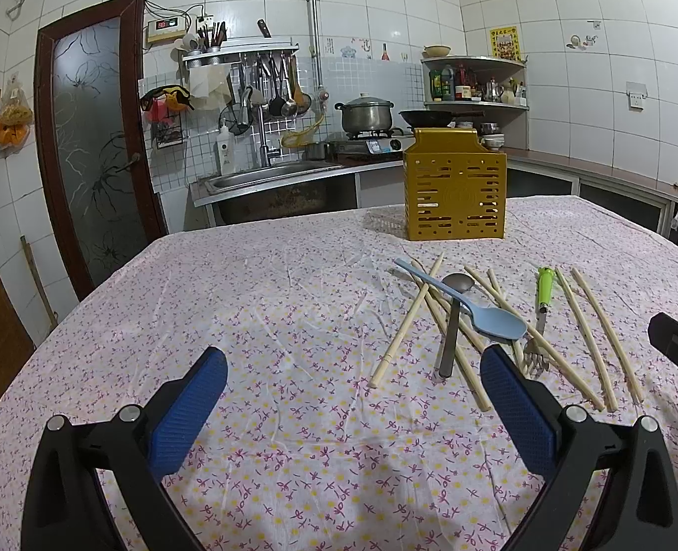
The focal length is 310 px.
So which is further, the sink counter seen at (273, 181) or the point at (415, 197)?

the sink counter seen at (273, 181)

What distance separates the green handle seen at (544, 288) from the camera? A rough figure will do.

0.28 meters

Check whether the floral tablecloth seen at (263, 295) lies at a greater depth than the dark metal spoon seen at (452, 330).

yes

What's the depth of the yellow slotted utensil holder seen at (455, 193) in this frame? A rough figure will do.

0.40 meters

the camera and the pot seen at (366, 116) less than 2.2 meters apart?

yes

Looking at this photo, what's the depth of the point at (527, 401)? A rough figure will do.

0.07 meters

